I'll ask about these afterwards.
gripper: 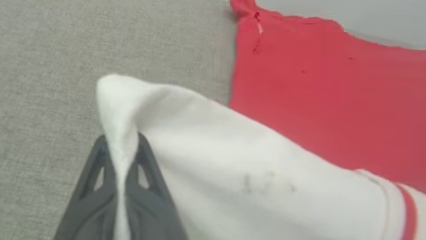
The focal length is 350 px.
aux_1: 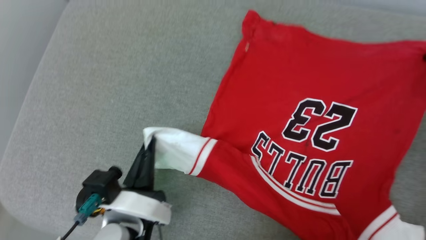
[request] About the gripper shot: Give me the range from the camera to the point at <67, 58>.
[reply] 22.8 cm.
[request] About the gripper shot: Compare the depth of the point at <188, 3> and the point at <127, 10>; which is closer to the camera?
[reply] The point at <127, 10>.
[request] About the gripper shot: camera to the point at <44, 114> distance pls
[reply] 18.7 cm.
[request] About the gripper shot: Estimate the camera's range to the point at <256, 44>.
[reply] 31.1 cm.
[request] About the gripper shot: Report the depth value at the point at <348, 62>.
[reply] 33.5 cm.
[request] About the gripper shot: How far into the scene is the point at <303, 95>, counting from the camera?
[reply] 27.8 cm.
